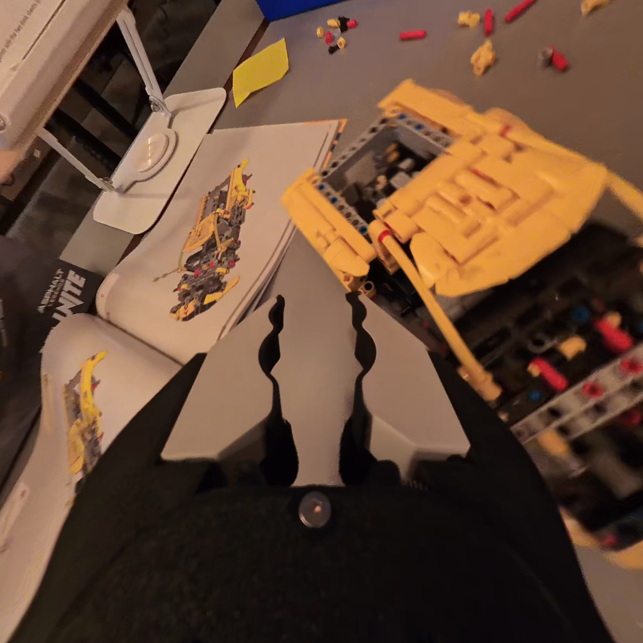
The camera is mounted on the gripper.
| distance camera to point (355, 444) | 160 mm. |
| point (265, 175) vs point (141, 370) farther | Point (265, 175). |
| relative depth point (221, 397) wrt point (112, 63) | -1696 mm. |
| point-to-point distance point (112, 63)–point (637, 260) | 2795 mm. |
